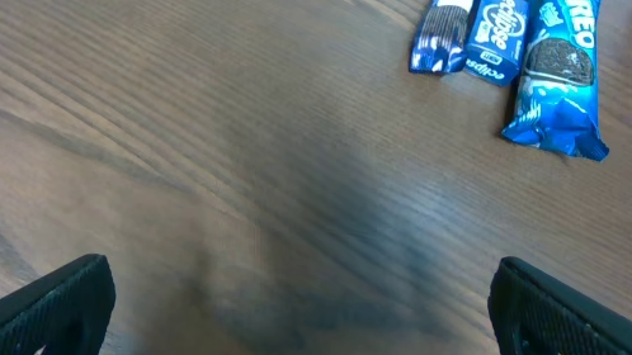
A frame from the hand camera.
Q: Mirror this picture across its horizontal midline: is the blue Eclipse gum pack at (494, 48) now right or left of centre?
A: right
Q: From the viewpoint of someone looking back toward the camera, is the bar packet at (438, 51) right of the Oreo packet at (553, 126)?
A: yes
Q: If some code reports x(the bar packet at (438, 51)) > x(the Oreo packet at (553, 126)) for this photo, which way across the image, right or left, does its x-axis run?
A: left
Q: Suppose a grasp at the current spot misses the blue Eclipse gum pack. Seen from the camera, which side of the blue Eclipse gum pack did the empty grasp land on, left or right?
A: left
